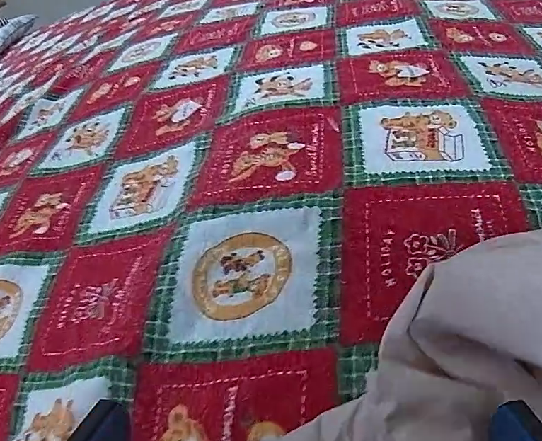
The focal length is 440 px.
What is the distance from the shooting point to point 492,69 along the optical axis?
0.32m

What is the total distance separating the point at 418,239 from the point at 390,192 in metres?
0.04

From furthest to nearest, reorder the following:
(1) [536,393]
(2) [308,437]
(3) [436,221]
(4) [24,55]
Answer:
(4) [24,55] > (3) [436,221] > (2) [308,437] > (1) [536,393]

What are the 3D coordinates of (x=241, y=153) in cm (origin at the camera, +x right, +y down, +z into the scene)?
(-2.0, -4.5, 29.0)

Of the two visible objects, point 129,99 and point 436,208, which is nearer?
point 436,208

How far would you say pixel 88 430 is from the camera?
0.278ft

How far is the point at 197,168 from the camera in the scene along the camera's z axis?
0.30 metres

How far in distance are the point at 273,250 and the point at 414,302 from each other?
0.390 feet

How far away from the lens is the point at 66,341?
22.9 cm

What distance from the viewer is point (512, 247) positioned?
110mm

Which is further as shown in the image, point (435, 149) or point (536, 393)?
point (435, 149)

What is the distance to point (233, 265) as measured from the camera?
0.735ft

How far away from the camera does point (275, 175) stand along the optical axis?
265 millimetres

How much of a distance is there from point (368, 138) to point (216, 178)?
99mm

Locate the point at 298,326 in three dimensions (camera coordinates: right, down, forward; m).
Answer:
(0.012, 0.047, 0.189)

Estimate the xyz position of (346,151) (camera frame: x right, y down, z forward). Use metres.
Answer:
(0.046, -0.043, 0.265)

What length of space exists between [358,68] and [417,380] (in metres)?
0.30

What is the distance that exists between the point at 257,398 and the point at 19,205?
28.9 centimetres

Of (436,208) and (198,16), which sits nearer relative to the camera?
(436,208)

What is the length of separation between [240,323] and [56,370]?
0.378ft

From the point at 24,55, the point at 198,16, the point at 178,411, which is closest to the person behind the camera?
the point at 178,411

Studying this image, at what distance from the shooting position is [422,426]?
95mm

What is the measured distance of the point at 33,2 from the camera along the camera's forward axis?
1720 millimetres
